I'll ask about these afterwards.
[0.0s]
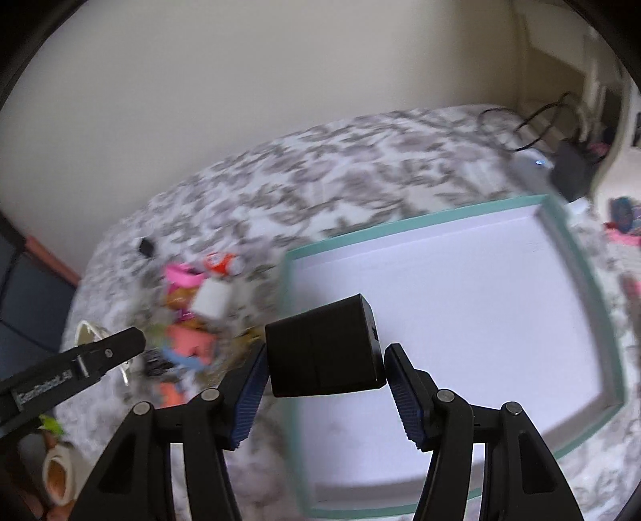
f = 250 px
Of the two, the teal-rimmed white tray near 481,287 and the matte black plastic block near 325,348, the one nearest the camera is the matte black plastic block.
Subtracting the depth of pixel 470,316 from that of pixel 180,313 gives 74 mm.
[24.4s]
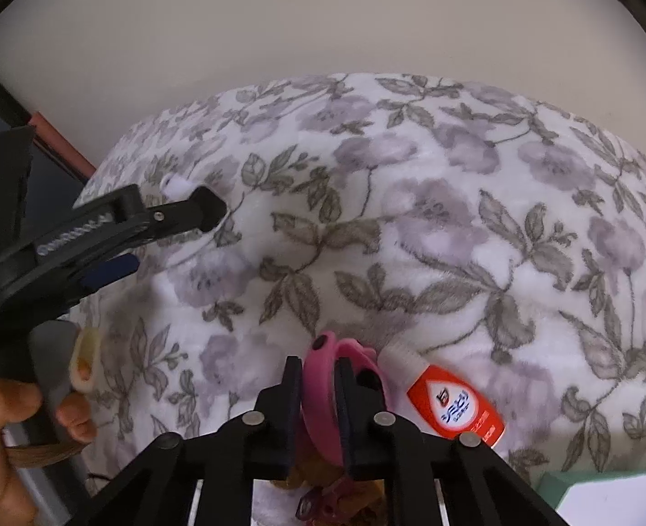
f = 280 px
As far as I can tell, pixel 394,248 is 165 mm from the camera.
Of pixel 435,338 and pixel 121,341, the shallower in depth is pixel 435,338.
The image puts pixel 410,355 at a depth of 130 mm.
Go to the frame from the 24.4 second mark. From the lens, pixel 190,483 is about 54 mm away.
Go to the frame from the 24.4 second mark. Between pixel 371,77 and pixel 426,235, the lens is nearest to pixel 426,235.
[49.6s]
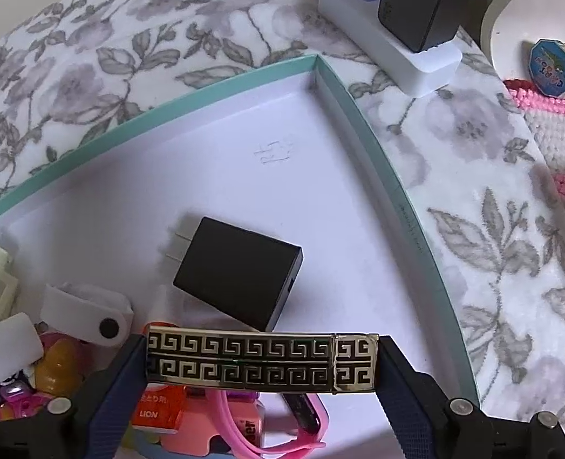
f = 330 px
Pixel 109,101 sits 218 mm from the camera.
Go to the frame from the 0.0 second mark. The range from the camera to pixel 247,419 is 77 mm.
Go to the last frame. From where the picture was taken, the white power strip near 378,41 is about 196 mm away.
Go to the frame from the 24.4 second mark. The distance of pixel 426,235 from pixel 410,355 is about 74 mm.
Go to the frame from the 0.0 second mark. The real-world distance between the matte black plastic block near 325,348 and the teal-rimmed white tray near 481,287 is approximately 165 mm.
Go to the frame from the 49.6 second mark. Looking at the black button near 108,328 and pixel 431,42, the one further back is pixel 431,42.
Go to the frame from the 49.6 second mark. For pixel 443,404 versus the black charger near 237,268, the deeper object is the black charger near 237,268.
